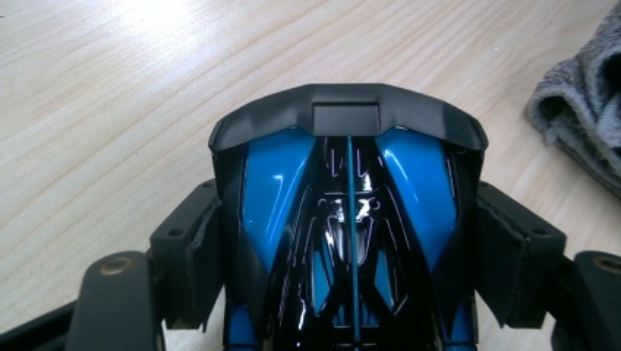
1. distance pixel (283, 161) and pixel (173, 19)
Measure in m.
0.140 m
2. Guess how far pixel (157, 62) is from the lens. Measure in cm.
15.5 cm
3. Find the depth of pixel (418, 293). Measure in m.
0.073 m
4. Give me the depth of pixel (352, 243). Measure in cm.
7.4 cm
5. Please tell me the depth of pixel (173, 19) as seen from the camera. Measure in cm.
16.7 cm
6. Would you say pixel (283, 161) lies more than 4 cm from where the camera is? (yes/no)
Yes
